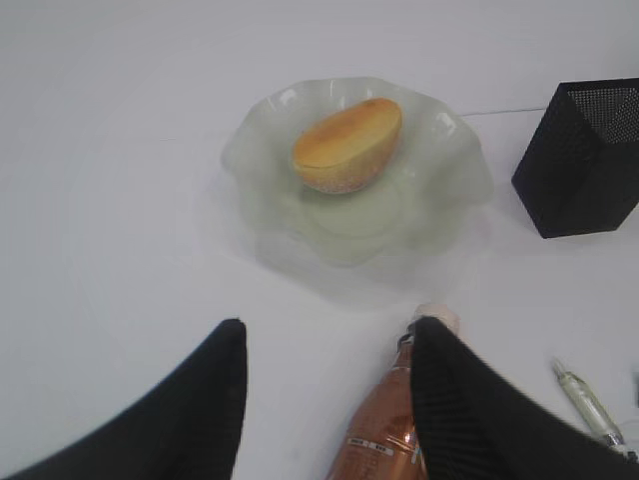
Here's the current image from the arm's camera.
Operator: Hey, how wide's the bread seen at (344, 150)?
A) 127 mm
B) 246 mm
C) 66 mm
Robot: C
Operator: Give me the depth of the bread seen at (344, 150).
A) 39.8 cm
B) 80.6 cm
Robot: A
